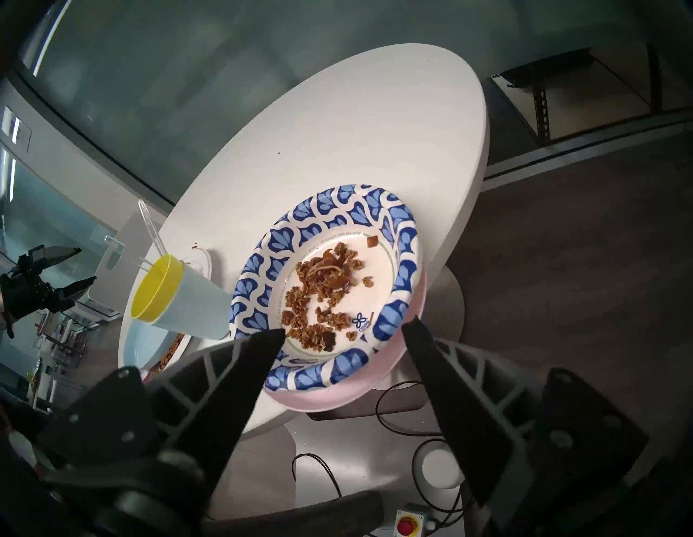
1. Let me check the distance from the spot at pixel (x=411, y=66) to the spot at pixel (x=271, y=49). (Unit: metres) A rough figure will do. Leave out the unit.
0.61
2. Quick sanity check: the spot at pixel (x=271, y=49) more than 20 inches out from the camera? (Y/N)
Y
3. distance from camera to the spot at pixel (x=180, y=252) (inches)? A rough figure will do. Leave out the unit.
21
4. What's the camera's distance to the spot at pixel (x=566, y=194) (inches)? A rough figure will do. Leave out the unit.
33
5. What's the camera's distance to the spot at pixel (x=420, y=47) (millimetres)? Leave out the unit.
434
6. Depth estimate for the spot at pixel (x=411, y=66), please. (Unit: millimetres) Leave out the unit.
403
